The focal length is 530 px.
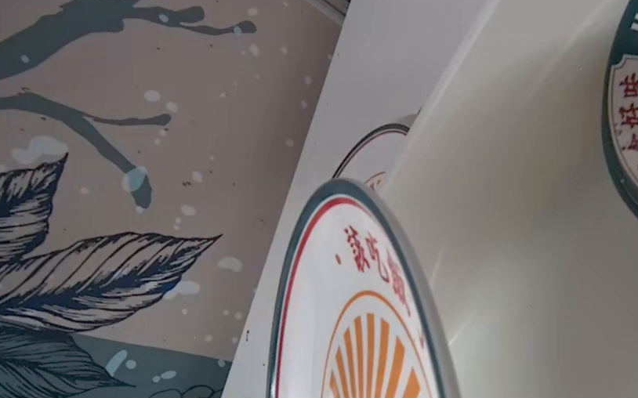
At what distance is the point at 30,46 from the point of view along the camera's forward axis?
646 millimetres

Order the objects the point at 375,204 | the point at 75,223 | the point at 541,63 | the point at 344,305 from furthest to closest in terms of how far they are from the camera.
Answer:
the point at 75,223
the point at 541,63
the point at 344,305
the point at 375,204

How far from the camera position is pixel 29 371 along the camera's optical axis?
650 millimetres

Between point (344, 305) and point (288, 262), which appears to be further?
point (288, 262)

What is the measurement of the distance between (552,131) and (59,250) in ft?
1.791

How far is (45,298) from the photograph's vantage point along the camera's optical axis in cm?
65.4

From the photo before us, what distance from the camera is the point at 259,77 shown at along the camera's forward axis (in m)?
0.728

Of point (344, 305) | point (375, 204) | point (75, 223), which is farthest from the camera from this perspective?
point (75, 223)

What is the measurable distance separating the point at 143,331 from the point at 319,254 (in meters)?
0.549

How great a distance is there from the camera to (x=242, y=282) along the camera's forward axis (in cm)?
72.8

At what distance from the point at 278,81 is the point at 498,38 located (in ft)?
1.630

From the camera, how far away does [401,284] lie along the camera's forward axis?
0.380 ft

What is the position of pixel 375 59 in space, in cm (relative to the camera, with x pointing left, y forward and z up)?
(-6.4, 57.8, 13.1)

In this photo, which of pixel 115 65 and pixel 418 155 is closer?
pixel 418 155

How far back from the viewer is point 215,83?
0.709 meters

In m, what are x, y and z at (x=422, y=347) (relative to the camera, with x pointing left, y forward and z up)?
(-0.020, 0.100, -0.027)

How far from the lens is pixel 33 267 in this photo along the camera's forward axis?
649mm

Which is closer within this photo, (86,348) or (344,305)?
(344,305)

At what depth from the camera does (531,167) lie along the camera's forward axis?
28.9cm

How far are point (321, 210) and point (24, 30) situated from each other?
0.556 metres

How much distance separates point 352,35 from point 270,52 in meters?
0.120

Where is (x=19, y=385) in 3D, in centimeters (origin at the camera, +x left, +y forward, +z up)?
(29.7, 64.6, -18.9)

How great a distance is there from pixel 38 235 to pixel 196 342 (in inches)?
7.43
